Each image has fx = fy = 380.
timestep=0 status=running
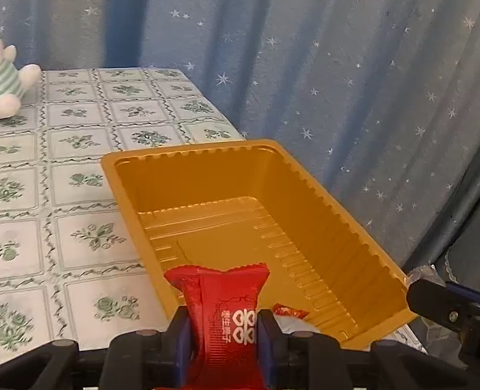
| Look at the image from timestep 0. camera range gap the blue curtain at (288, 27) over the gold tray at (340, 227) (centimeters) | 41.6 |
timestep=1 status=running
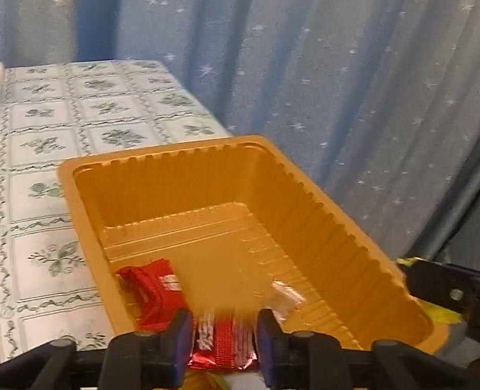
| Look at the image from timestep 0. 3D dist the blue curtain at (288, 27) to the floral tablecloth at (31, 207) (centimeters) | 65.7 |
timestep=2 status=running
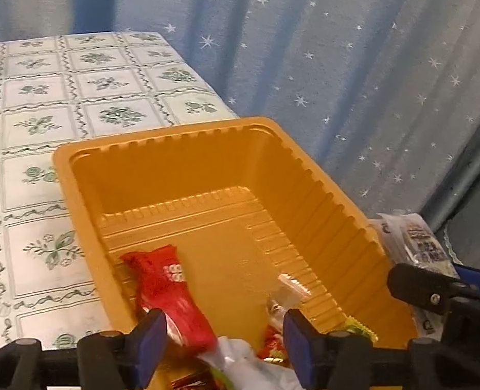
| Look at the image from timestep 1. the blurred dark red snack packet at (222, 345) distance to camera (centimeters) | 13.1 |
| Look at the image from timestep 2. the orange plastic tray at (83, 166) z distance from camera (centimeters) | 28.0 |
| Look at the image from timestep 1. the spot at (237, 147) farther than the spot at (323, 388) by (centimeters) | 30.6 |
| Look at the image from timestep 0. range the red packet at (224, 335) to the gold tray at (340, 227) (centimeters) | 26.4 |
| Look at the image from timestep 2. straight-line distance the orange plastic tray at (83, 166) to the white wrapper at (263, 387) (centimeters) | 20.6 |
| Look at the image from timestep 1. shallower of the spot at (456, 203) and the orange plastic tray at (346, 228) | orange plastic tray at (346, 228) |
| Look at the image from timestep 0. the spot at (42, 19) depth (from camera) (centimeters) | 64.5 |
